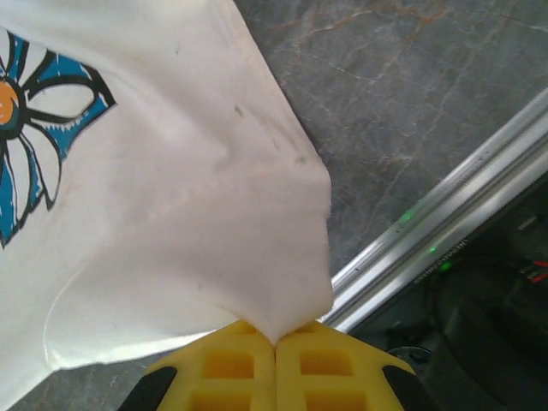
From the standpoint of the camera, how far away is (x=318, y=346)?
0.235 ft

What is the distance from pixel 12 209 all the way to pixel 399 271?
1.069 ft

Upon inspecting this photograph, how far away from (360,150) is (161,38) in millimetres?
161

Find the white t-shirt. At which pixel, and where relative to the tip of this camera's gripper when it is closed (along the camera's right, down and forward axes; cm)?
(171, 197), offset (-7.6, -3.9, 14.6)

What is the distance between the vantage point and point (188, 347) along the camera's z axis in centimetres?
7.1

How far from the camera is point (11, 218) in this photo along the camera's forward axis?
29.2 cm

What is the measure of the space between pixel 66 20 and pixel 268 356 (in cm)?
28.6

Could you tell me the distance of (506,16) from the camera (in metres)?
0.192

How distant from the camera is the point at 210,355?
2.75 inches

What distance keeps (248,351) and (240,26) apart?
8.60 inches

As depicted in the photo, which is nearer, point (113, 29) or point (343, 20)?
point (343, 20)

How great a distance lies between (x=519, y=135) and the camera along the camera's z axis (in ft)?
0.663

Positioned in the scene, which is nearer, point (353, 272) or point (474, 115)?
point (474, 115)

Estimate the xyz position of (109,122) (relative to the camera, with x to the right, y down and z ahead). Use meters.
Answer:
(-0.130, -0.062, 0.257)

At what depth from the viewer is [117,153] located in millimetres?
258

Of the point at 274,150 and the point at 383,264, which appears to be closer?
the point at 274,150

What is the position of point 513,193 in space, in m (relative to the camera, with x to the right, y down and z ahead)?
(0.147, -0.005, 0.206)

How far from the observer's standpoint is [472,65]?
0.659 ft
